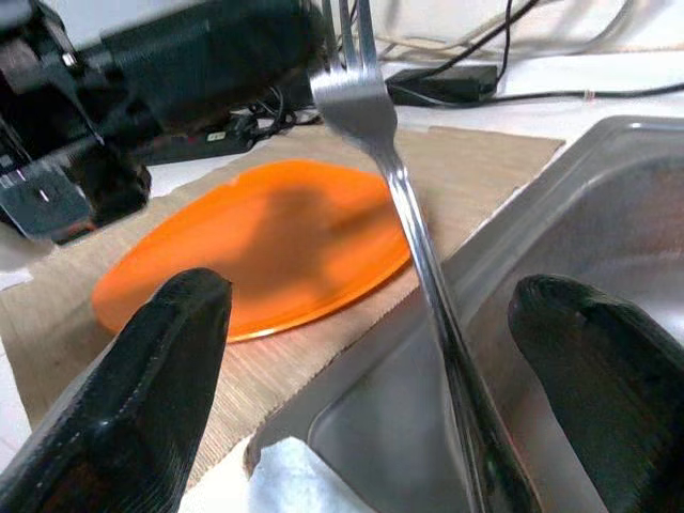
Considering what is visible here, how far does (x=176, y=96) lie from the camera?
0.119 meters

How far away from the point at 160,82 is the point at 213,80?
0.014 metres

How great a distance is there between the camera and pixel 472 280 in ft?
0.823

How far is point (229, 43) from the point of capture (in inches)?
4.65

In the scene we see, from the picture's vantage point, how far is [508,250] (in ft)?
0.885

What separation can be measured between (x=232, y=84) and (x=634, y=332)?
0.114 metres

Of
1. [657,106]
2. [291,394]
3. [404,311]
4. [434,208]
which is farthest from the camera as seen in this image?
[657,106]

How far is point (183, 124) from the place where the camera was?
126 mm

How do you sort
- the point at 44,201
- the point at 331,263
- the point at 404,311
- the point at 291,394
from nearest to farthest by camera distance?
1. the point at 44,201
2. the point at 291,394
3. the point at 404,311
4. the point at 331,263

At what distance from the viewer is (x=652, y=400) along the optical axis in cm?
6.1

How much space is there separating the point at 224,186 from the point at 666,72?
1.421ft

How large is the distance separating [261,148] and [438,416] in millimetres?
435

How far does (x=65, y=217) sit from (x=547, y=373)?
0.121m

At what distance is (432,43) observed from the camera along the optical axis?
1.794 feet

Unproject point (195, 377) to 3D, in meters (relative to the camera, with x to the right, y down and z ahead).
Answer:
(-0.027, 0.024, 0.078)

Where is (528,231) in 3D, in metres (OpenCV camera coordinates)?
(0.124, -0.012, 0.283)

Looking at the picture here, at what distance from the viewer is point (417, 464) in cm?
16.7

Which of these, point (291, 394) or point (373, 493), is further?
point (291, 394)

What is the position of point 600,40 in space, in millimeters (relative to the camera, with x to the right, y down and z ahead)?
(263, -213, 433)

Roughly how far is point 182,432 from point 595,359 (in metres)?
0.071

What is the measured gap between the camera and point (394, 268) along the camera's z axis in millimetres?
247

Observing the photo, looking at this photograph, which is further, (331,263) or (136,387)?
(331,263)

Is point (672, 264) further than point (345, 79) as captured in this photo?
Yes
